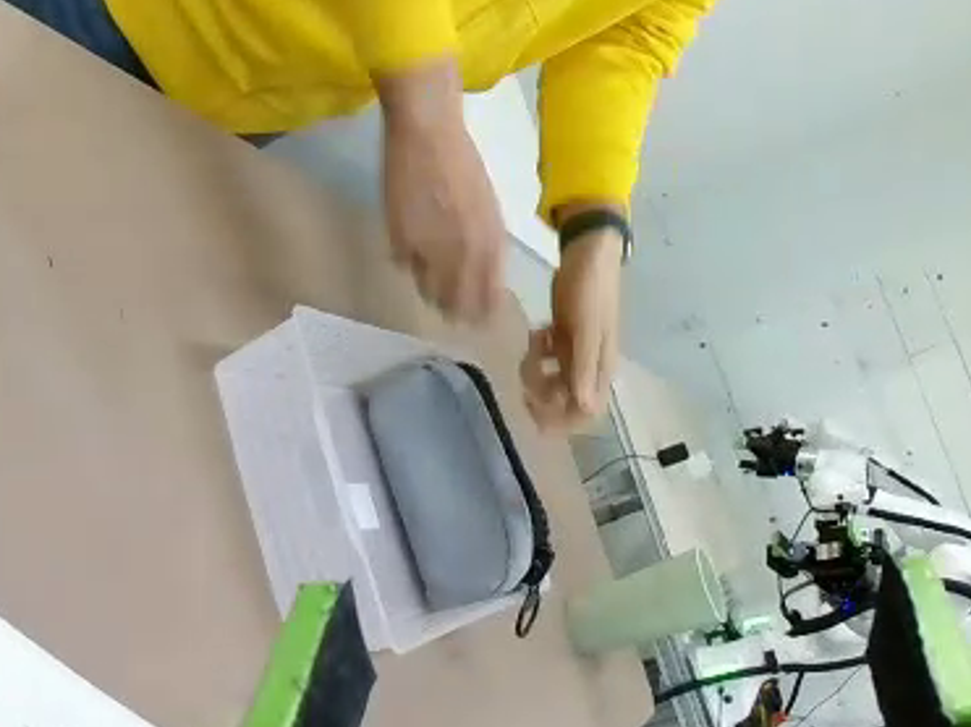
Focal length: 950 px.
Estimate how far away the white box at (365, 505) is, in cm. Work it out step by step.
True span ≈ 21.4 cm
Edges: (296, 307), (415, 648)
Span in the image = √((415 − 296)² + (648 − 307)²) = 361 px
Depth = focal length × true span / span in the image = 950 × 21.4 / 361 = 56.3 cm
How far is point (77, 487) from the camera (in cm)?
42.4
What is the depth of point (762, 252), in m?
3.69
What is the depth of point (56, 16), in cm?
65.2
